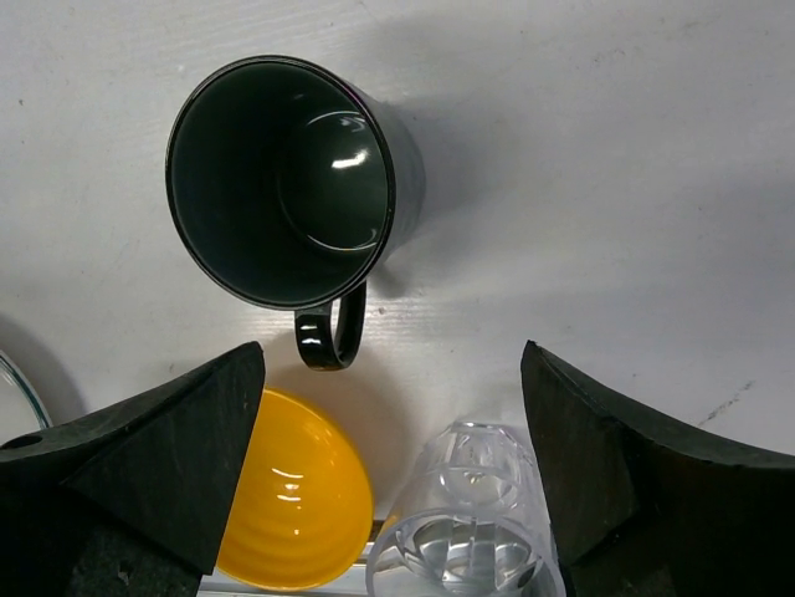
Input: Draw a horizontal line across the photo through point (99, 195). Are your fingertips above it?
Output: No.
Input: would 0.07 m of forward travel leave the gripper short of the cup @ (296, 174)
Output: Yes
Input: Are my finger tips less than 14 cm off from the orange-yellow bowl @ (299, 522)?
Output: No
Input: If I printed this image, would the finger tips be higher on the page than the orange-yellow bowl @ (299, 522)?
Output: Yes.
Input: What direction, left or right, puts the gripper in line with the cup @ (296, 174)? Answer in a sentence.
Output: Relative to the gripper, the cup @ (296, 174) is on the left.
